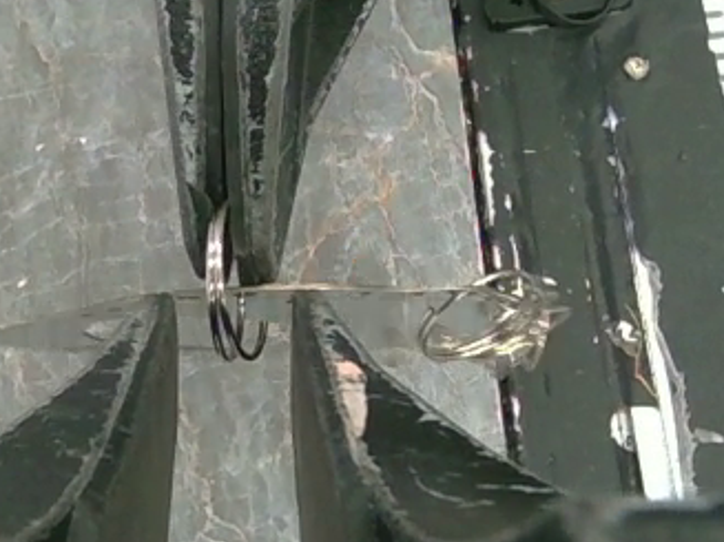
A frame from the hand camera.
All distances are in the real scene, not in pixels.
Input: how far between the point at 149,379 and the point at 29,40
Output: 44.3 centimetres.
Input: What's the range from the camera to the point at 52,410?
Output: 9.6 centimetres.
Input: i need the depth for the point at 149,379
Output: 10.8 centimetres.
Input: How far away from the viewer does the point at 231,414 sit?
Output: 44.1 centimetres.
